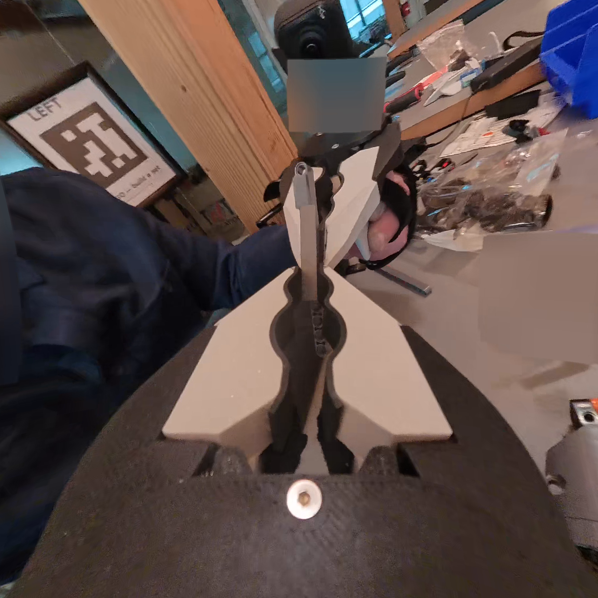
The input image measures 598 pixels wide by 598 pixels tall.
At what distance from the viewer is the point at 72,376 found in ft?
0.98

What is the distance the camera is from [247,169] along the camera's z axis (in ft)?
2.29

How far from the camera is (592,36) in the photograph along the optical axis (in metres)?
0.30

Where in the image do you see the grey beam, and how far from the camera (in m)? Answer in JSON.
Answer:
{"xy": [308, 235], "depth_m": 0.148}

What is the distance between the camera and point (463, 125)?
0.56 metres

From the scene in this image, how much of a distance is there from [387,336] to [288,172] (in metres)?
0.18

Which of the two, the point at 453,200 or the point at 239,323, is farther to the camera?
the point at 453,200

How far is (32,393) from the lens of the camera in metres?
0.27

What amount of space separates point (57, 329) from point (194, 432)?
30.7 cm

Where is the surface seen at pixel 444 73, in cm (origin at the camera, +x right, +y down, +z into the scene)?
(37.0, -57.6, 72.8)

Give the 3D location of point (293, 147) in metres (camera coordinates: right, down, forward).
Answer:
(-0.013, -0.402, 0.768)

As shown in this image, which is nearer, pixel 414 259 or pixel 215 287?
pixel 414 259

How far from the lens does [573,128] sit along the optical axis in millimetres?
363

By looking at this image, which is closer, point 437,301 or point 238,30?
point 437,301

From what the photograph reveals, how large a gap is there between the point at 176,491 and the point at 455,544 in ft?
0.15

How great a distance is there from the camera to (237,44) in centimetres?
65.0

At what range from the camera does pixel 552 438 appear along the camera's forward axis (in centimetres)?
16.8

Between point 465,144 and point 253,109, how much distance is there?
17.94 inches
